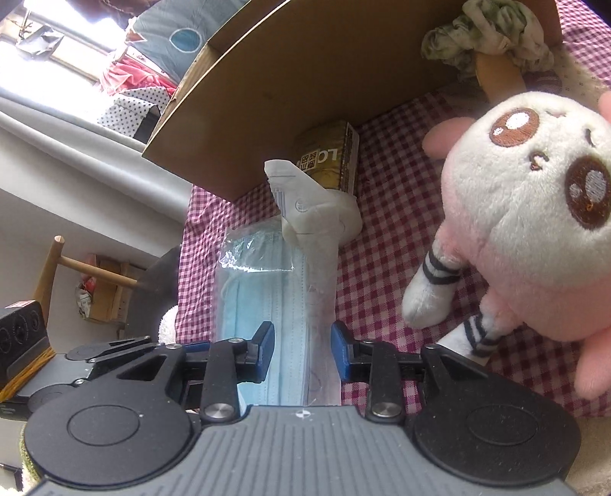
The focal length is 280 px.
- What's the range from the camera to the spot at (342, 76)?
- 6.5 inches.
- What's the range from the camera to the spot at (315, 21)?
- 5.0 inches.
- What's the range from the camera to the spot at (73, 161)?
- 31.4 inches.
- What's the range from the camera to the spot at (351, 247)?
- 7.2 inches.
